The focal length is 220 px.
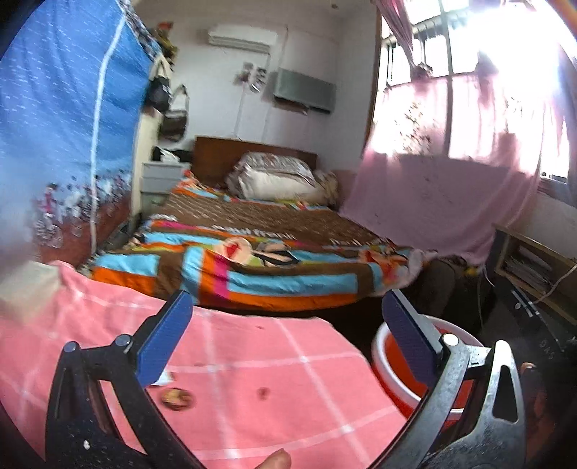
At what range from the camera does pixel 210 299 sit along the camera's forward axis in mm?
508

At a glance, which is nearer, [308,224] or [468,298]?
[468,298]

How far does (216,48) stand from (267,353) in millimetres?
2893

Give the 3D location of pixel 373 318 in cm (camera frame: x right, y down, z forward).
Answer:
(31.1, 30.8, 69.2)

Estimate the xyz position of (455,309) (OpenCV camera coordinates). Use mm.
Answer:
(630, 290, 596)

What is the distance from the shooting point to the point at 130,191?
1383 millimetres

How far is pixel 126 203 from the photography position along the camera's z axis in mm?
1327

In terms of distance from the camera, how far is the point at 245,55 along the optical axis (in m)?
1.97

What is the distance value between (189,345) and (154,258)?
0.35 metres

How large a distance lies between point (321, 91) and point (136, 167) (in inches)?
85.11

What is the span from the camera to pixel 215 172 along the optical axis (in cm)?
217.4

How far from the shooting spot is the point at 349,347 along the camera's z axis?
277 millimetres

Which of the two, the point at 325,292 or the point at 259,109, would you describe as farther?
the point at 259,109

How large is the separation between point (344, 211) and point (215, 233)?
1.26m

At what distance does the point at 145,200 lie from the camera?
1761mm

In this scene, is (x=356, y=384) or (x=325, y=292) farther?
(x=325, y=292)

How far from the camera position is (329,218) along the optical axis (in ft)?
5.21

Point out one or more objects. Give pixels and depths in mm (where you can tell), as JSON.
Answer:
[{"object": "small brown scrap", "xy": [177, 398], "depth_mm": 137}, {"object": "blue fabric wardrobe", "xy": [72, 126]}, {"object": "pink checked cloth", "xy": [252, 378], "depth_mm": 185}, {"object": "bed", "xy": [252, 259], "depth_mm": 637}, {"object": "smaller dark crumb", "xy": [263, 393], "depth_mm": 169}]
